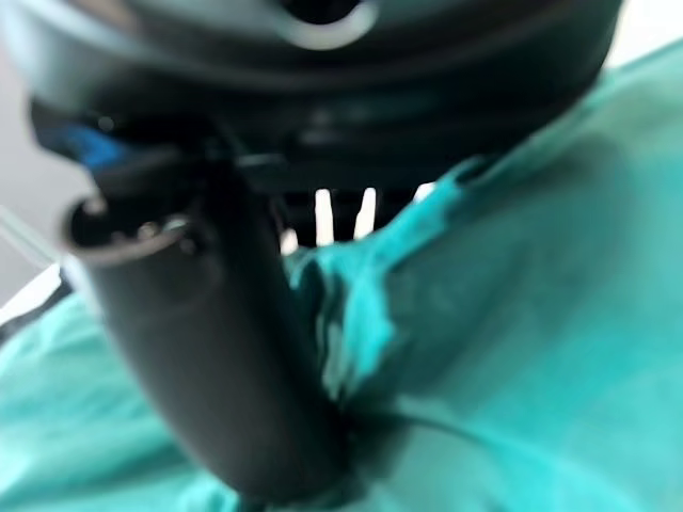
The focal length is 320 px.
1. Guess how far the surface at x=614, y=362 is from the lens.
~7.9 centimeters
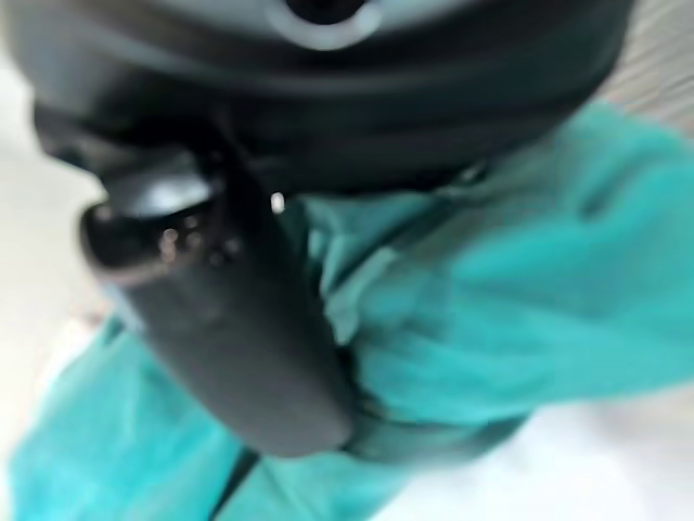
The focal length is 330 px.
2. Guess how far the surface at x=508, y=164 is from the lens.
~7.9 centimeters
